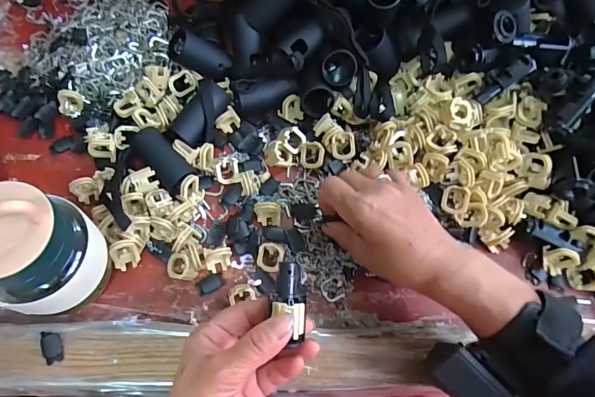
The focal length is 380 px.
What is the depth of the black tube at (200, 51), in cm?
37.9
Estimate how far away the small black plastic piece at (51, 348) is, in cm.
28.4
